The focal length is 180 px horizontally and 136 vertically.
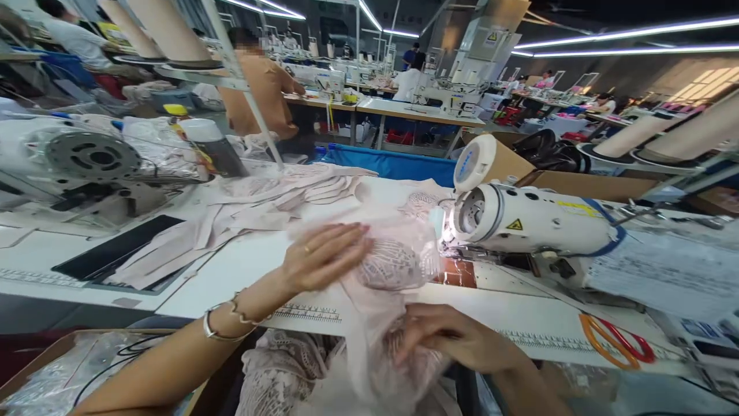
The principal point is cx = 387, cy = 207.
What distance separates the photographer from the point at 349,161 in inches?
32.84

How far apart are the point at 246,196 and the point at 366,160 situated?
549 mm

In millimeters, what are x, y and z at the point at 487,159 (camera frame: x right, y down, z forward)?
(132, -84, 240)

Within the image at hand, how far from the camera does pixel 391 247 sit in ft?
0.72

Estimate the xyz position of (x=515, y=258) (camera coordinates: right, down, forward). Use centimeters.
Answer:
(30.5, 15.9, 43.2)

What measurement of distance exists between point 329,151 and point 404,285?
776mm

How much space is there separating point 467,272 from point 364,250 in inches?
12.07

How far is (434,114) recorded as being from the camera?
4.882 feet

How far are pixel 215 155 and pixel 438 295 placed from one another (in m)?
0.65

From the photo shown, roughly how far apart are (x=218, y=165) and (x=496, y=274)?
75.2 cm

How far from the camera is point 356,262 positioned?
19.0 centimetres

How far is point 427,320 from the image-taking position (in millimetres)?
193

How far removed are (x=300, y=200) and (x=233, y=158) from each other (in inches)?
8.70

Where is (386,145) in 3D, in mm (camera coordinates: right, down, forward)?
(4, -986, 2161)

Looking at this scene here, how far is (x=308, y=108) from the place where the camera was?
1.51 meters

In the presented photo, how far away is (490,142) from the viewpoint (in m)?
0.24

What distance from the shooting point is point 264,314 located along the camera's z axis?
8.81 inches

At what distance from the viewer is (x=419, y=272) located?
9.03 inches
